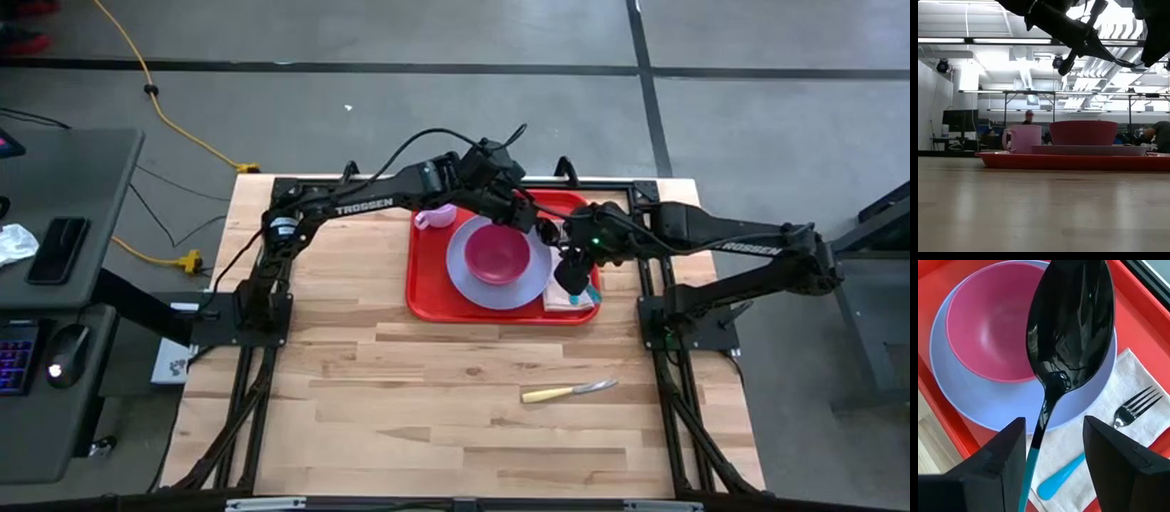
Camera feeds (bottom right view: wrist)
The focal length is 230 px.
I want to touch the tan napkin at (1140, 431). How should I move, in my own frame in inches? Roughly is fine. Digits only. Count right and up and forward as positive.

(5, -4, 7)

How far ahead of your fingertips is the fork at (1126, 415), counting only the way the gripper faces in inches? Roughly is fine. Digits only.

7

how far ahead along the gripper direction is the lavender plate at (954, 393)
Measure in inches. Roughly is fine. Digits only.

7

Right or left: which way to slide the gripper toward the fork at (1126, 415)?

right

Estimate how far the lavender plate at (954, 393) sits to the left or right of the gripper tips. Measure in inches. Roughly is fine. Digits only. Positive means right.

-4

